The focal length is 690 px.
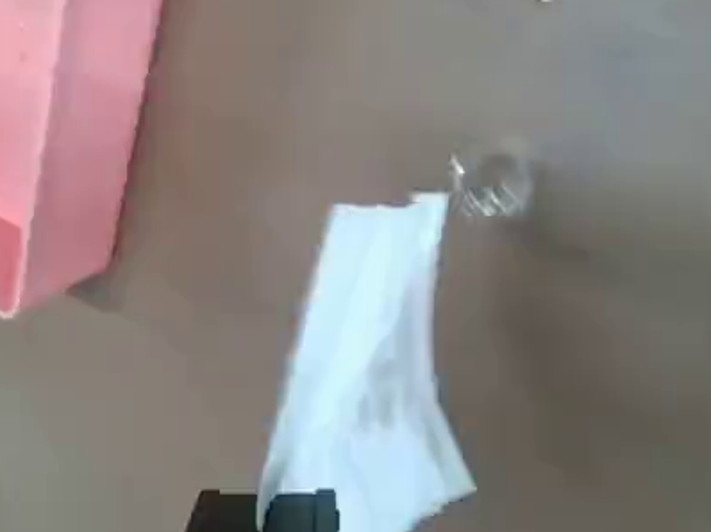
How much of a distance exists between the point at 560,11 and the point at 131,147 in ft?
0.956

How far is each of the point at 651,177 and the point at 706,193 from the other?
2.8 cm

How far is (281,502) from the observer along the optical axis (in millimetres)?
137

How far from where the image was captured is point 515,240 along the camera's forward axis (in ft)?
1.356

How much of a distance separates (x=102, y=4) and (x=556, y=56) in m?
0.259

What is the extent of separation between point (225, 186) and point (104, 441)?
257 mm

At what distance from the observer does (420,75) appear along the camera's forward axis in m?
0.413

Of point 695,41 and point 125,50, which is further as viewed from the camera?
point 125,50

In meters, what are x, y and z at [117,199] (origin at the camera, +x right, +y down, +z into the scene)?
(-0.172, -0.048, 0.493)

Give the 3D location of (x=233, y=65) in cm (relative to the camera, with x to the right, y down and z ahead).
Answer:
(-8.0, -13.0, 45.2)

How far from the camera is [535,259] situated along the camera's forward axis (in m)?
0.412

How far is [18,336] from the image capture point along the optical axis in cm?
57.6

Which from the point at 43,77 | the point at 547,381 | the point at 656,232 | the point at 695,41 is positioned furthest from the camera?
the point at 43,77

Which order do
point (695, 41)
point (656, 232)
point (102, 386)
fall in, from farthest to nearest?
1. point (102, 386)
2. point (656, 232)
3. point (695, 41)

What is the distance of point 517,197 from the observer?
40.8 centimetres

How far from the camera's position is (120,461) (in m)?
0.565

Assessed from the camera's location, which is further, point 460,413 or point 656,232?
point 460,413

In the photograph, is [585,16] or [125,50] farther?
[125,50]

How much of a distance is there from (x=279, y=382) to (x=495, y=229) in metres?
0.189

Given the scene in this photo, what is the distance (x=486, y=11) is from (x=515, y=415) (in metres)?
0.239

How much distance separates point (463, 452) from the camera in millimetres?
454

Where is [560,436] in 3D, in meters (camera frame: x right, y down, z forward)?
(0.126, 0.106, 0.429)

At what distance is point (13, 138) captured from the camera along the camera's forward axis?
527 mm
